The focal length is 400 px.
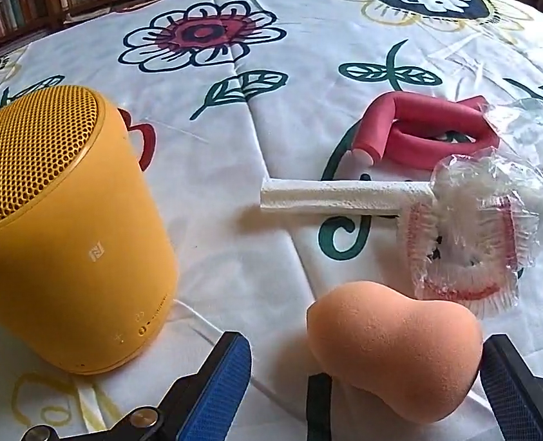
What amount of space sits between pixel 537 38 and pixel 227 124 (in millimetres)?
336

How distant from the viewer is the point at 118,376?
0.431 feet

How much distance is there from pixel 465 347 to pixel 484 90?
0.212 m

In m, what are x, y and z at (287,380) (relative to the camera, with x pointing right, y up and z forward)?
(0.004, -0.054, 0.126)

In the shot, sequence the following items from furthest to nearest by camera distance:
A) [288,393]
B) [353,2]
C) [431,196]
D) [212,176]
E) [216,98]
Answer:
1. [353,2]
2. [216,98]
3. [212,176]
4. [431,196]
5. [288,393]

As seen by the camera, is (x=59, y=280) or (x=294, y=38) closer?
(x=59, y=280)

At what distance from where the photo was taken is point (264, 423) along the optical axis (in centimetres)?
11.7

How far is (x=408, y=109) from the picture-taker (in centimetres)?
18.2

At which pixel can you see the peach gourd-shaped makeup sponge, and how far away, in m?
(395,351), 0.098 m

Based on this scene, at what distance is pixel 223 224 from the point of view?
17.4 centimetres

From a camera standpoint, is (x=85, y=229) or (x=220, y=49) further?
(x=220, y=49)

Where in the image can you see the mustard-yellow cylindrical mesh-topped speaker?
(53, 228)

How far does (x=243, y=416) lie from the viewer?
11.9cm

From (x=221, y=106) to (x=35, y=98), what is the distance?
13.8 centimetres

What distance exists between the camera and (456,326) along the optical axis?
0.097 meters

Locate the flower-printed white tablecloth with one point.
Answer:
(298, 55)

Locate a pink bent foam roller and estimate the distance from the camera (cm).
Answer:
(420,132), 18.9 cm

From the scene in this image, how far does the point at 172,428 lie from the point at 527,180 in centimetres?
14.2

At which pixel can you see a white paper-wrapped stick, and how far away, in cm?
(337, 199), 16.4 cm

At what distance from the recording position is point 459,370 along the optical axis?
9.2cm

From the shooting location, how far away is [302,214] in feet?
0.565

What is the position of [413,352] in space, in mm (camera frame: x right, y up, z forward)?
(36, -35, 95)
